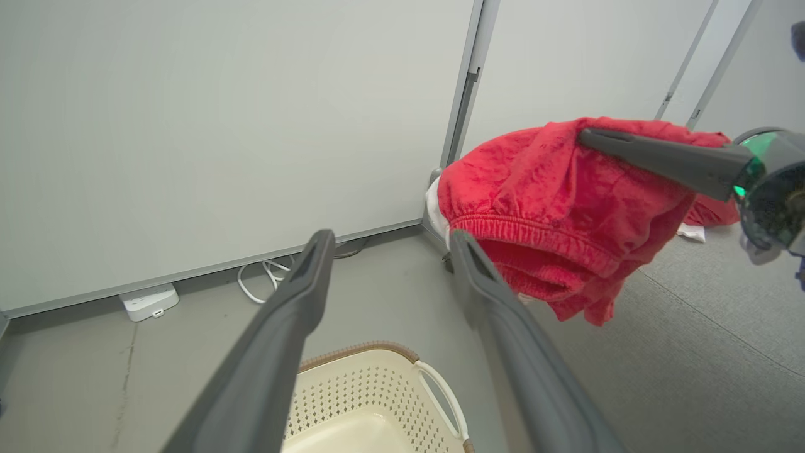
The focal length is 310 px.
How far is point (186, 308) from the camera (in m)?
0.651
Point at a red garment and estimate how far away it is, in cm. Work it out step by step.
Location: (571, 216)
Opposite edges: (514, 132), (662, 246)
Size in the image = sqrt((662 - 514)**2 + (246 - 132)**2) = 187 px
Real size ~ 11.1 cm
Depth = focal length * real size / size in the image = 310 * 11.1 / 187 = 18.4 cm
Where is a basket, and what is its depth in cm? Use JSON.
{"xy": [365, 404], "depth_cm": 50.0}
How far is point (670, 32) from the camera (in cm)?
101.9
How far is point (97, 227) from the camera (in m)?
0.511
